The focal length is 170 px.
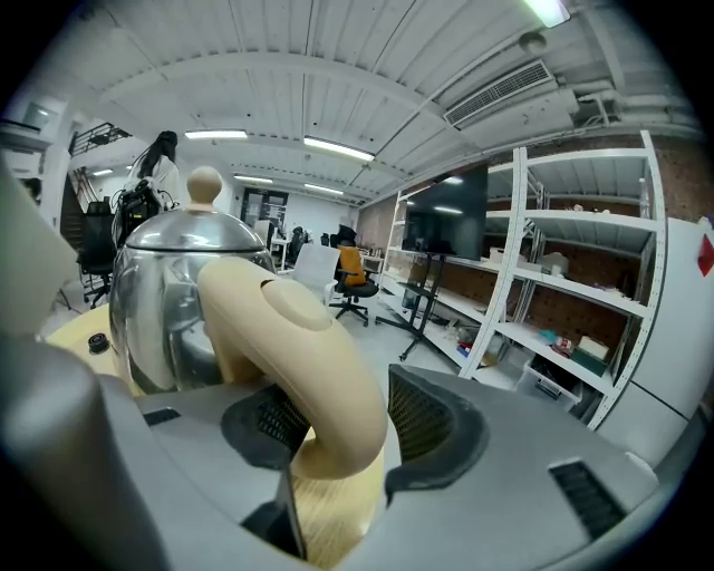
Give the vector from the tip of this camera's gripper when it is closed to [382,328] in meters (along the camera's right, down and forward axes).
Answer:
(0.347, 0.515, 1.904)

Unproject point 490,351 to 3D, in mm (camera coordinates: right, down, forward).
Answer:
(1389, 712, 1372)

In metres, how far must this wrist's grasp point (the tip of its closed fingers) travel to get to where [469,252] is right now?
1.31

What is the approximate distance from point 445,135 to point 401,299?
277.6 cm

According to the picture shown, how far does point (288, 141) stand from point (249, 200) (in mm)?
2742

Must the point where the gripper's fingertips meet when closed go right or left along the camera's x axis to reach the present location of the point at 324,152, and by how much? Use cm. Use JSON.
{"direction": "left", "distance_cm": 62.5}

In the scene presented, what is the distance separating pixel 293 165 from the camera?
13.177 ft

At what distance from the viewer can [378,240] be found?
184.55 inches

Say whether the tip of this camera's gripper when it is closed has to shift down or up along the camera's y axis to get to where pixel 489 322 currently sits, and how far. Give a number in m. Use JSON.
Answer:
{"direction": "down", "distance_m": 0.252}

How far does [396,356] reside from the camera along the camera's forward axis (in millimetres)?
1497

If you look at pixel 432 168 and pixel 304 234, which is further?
pixel 304 234

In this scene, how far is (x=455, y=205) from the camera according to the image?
3.936ft

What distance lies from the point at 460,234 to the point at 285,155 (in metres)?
4.38

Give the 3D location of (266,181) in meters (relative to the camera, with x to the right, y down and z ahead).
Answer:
(-2.697, -3.093, 4.340)

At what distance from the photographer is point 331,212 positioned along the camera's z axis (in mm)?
5049

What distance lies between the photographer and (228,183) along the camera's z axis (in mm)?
3991

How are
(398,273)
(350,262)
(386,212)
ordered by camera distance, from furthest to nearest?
(386,212) → (398,273) → (350,262)

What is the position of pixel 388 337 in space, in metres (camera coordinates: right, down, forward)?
(0.387, 0.621, 1.820)

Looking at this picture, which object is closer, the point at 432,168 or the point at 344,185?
the point at 432,168

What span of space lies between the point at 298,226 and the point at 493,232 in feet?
13.82

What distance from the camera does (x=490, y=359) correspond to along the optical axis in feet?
3.90

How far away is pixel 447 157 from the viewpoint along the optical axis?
2444 mm

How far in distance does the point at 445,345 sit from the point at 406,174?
3795 mm

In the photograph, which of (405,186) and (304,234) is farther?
(304,234)

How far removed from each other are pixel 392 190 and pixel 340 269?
11.156ft

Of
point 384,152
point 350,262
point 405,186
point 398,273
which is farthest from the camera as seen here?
point 405,186

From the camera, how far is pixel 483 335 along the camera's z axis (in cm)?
107.5
